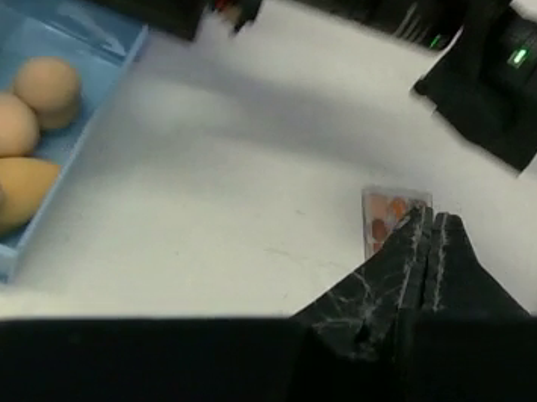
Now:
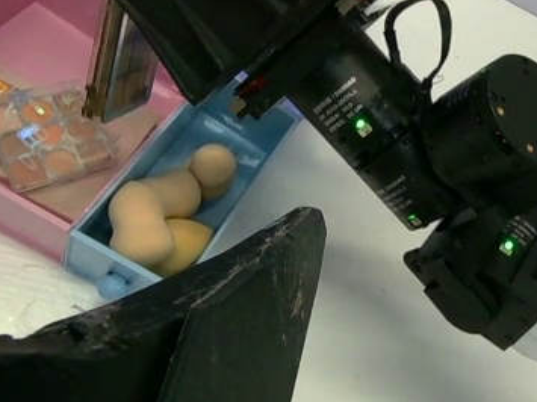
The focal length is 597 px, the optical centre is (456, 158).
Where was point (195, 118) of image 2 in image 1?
[18, 27]
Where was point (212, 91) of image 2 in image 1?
moved
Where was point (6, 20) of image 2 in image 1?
out of view
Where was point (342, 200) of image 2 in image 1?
[233, 111]
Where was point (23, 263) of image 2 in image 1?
out of view
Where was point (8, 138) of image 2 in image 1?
out of view
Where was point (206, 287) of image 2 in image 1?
on the gripper
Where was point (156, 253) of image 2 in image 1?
out of view
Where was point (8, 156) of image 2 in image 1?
out of view
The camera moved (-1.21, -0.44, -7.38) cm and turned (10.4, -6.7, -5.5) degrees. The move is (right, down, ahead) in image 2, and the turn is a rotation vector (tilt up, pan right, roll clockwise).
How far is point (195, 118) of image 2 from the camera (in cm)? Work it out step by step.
Match in image 1: (18, 27)
Lens distortion: too large to triangulate
Depth: about 49.9 cm
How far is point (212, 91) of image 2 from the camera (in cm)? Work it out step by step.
Match in image 1: it moved, so can't triangulate
Depth: about 28.7 cm
